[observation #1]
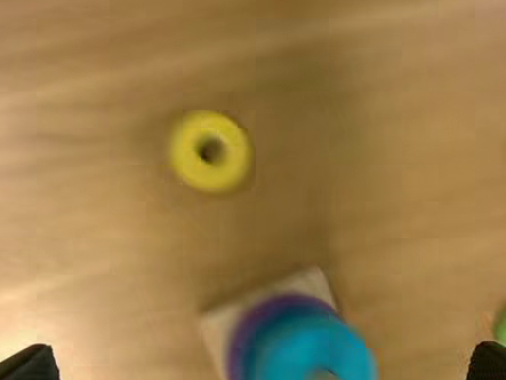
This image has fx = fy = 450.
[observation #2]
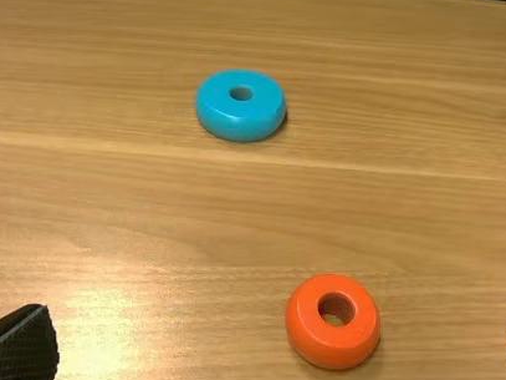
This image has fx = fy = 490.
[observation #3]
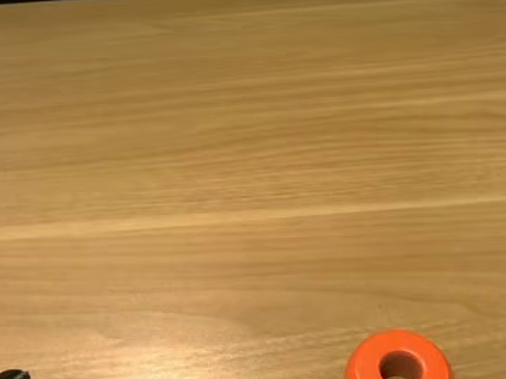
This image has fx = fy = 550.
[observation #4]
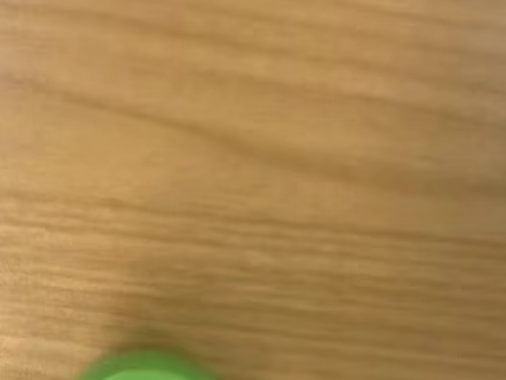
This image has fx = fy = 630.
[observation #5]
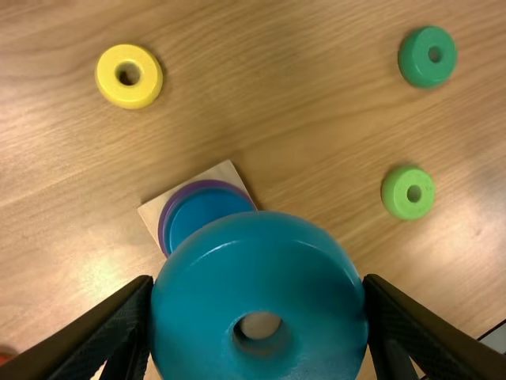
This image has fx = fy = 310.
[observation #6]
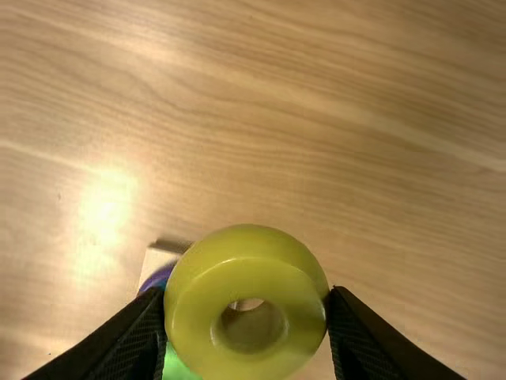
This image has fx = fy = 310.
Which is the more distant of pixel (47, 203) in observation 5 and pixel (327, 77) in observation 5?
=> pixel (327, 77) in observation 5
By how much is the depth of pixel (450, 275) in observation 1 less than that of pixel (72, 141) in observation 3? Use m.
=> 0.064
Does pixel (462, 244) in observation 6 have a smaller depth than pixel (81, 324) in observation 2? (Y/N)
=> N
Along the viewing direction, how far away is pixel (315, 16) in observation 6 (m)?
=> 0.258
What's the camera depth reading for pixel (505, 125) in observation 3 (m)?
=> 0.358
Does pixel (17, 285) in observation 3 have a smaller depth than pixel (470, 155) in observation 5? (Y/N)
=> Y
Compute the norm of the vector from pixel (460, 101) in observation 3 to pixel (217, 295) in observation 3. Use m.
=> 0.231
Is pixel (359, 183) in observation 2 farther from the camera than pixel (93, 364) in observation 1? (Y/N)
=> Y
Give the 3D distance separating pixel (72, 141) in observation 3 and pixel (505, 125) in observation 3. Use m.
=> 0.294
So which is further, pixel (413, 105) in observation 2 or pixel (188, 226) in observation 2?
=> pixel (413, 105) in observation 2
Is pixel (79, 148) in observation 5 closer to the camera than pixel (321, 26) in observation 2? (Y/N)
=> Y
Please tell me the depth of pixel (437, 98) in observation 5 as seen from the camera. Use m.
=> 0.324
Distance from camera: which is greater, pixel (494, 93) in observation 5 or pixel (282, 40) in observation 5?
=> pixel (494, 93) in observation 5
